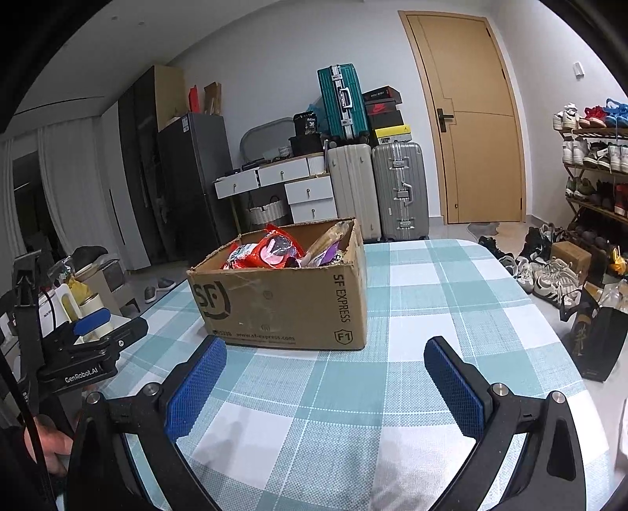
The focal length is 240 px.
<question>Which is the far one, the spot at (347, 351) or the spot at (183, 392)?</question>
<answer>The spot at (347, 351)</answer>
<question>I want to know how far the spot at (298, 197) is from the camera. Measure in metres.</question>
<answer>Roughly 1.73 metres</answer>
<question>From the camera's point of view, is the spot at (162, 364) or the spot at (238, 82) farther away?</question>
<answer>The spot at (238, 82)</answer>
<question>What's the depth of the spot at (393, 224) in this frame? Measure in metres.</question>
<answer>Roughly 1.64 metres</answer>
